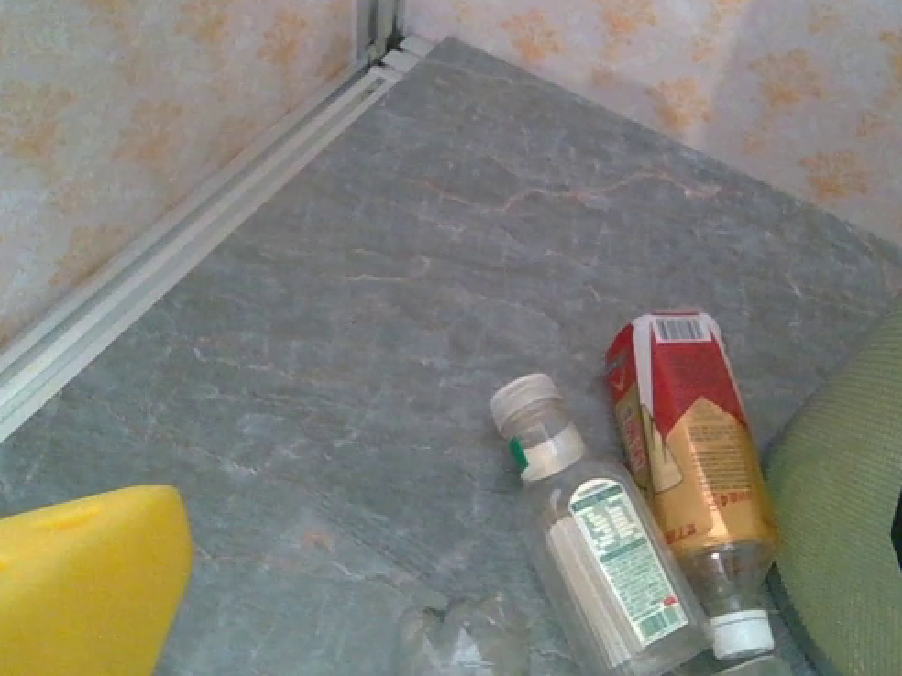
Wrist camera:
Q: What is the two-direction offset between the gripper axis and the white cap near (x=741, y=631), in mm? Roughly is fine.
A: The planar move that aligns the end effector with the white cap near (x=741, y=631) is 99 millimetres to the right and 252 millimetres down.
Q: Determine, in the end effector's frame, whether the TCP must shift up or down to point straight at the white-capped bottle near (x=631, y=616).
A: In the gripper frame, pointing straight at the white-capped bottle near (x=631, y=616) requires the gripper to move down.
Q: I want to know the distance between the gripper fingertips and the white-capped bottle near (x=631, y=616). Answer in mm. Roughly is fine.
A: The white-capped bottle near (x=631, y=616) is located 281 millimetres from the end effector's fingertips.
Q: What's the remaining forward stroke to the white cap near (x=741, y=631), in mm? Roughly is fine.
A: The remaining forward travel before the fingers are even with the white cap near (x=741, y=631) is 162 millimetres.
